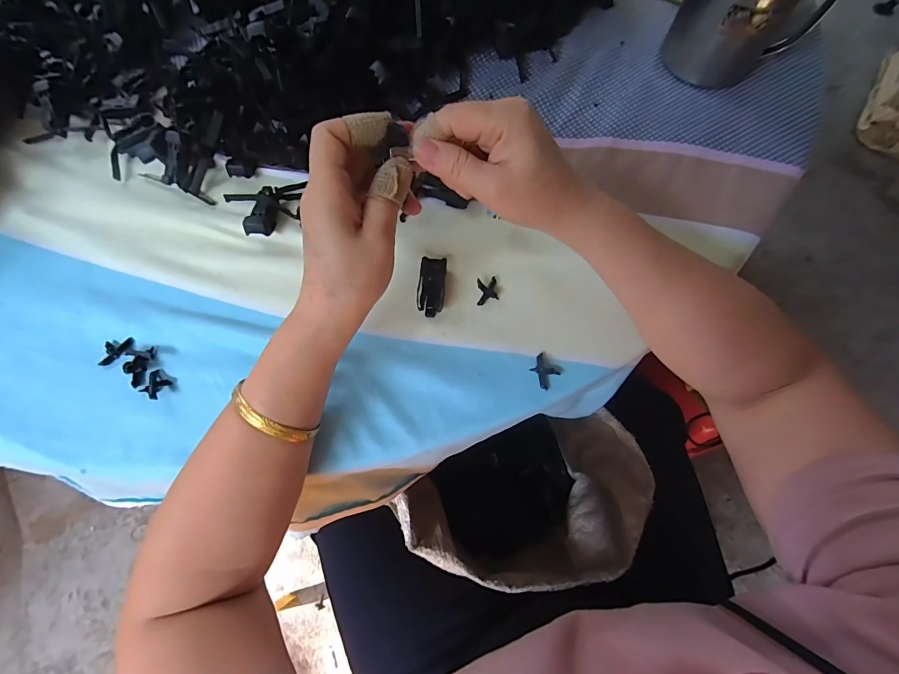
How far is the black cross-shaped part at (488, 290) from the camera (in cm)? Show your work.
Edges: (479, 278), (479, 306)
True size: about 2.3 cm
Size in pixels = 306 - 278 = 28 px
Focal length: about 400 px
Distance = focal length * true size / size in pixels = 400 * 2.3 / 28 = 32.9 cm
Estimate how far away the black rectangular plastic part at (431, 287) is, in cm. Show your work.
Edges: (433, 258), (428, 317)
True size: about 4.8 cm
Size in pixels = sqrt((433 - 428)^2 + (317 - 258)^2) = 59 px
Distance = focal length * true size / size in pixels = 400 * 4.8 / 59 = 32.5 cm
